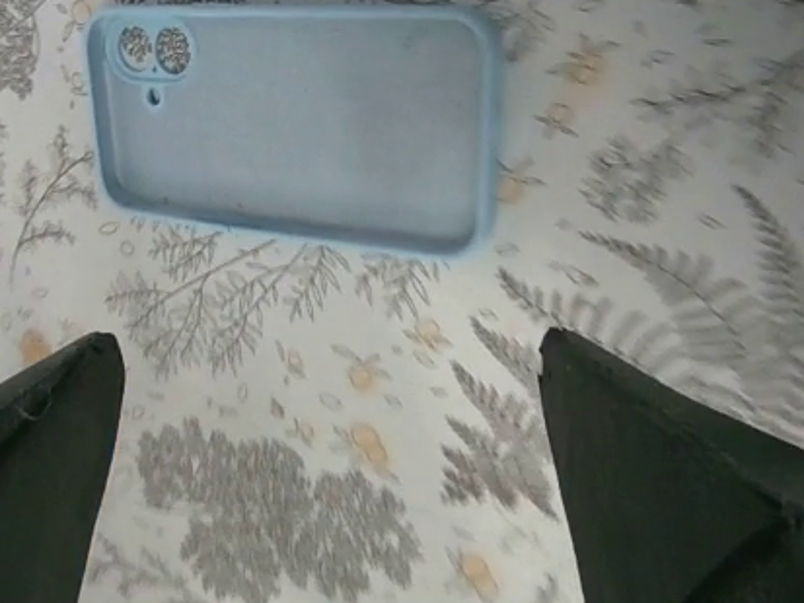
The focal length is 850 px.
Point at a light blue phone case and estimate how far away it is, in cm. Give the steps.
Pixel: (298, 117)
Endpoints: (292, 235), (294, 7)
Size in pixels = √((294 − 292)² + (235 − 7)²) = 228 px
Physical size ≈ 7.6 cm
Distance from the camera = focal length × physical size ÷ size in pixels = 850 × 7.6 ÷ 228 = 28.3 cm
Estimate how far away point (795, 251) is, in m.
0.22
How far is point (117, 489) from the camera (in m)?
0.38
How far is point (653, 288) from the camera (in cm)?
24.1
